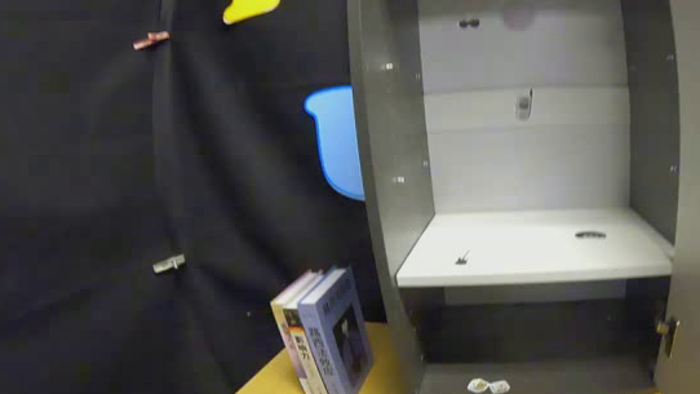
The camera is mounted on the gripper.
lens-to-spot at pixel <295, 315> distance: 639 millimeters
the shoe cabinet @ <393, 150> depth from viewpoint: 517 millimeters
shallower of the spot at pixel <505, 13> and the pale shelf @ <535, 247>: the pale shelf @ <535, 247>
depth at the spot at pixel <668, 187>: 412 millimeters
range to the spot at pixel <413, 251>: 550 millimeters
